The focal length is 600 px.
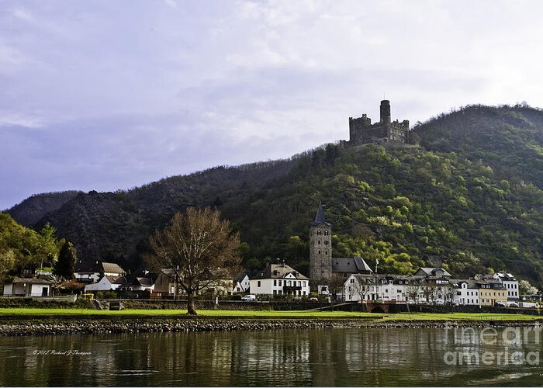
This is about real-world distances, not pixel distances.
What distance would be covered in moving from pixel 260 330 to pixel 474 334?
73.9 ft

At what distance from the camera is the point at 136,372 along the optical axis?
92.9 feet

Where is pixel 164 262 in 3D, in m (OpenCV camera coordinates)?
(-12.49, 7.98, 69.56)

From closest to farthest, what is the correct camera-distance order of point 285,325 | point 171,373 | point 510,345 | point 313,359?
1. point 171,373
2. point 313,359
3. point 510,345
4. point 285,325

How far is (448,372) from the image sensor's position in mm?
30781

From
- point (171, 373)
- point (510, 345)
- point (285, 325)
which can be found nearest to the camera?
point (171, 373)

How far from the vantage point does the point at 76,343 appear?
1633 inches

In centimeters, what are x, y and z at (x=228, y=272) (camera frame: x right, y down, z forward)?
(-481, 880, 6688)

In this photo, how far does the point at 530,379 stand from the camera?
28.7 metres

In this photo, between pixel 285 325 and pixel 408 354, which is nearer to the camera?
pixel 408 354

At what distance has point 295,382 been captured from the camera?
26609 mm

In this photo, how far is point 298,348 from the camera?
41.2 meters

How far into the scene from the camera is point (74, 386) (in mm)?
24484

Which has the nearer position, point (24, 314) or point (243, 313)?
point (24, 314)

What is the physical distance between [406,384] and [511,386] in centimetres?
467

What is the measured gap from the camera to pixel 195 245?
65.0 metres

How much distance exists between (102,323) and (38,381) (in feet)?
91.4

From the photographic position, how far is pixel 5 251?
262 feet

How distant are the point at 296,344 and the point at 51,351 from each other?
1714 cm

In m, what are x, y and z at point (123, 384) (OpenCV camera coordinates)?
(-6.19, 7.98, 25.06)

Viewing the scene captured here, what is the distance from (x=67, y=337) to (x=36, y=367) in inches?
701

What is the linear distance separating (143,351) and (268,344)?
10.3 metres

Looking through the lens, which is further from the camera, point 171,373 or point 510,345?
point 510,345
